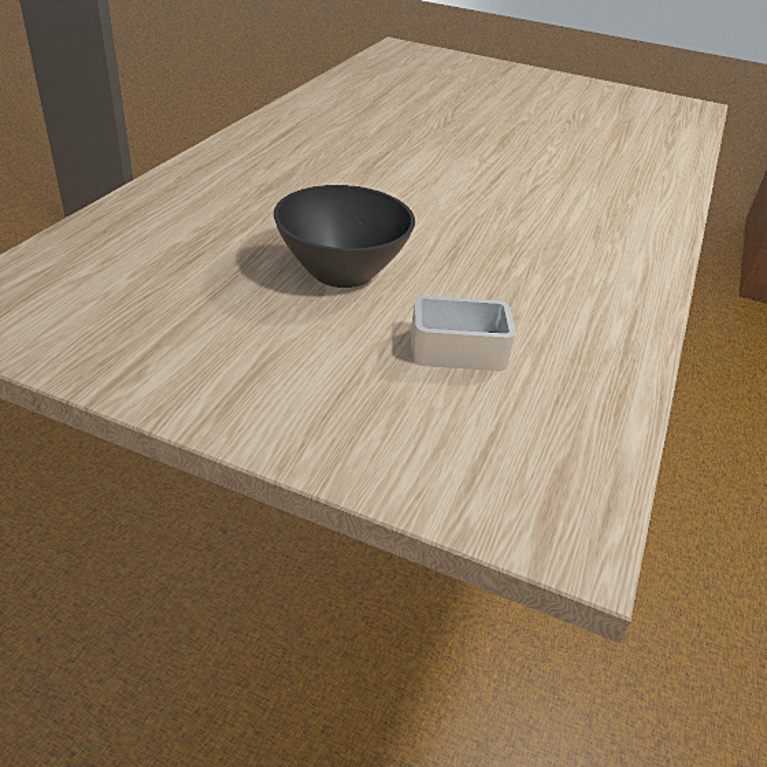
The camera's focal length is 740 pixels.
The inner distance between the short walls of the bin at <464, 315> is 80 millimeters.
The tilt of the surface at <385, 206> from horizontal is 69°.
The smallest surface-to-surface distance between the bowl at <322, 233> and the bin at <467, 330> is 59 millimeters.
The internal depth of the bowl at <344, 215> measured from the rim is 62 millimeters.
